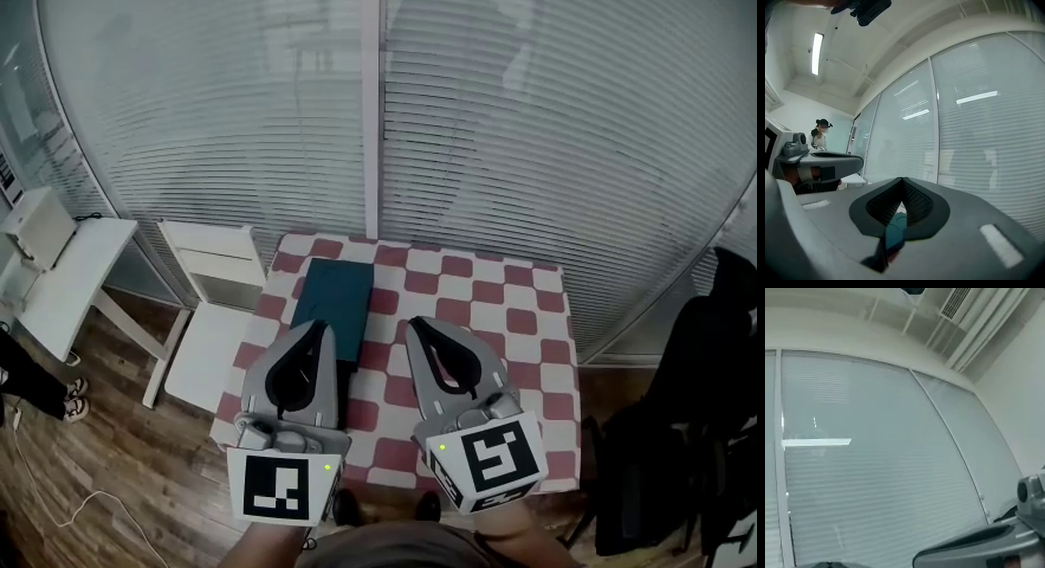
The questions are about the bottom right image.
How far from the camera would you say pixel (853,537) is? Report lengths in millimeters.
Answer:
Approx. 457 millimeters.
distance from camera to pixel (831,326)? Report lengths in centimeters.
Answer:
Approx. 148.0 centimeters.
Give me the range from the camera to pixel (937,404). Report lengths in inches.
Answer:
Approx. 55.1 inches.
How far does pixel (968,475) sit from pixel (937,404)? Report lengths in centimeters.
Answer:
Approx. 57.8 centimeters.
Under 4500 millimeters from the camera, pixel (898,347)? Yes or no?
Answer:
Yes.
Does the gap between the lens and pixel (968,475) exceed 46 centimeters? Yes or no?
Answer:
Yes.
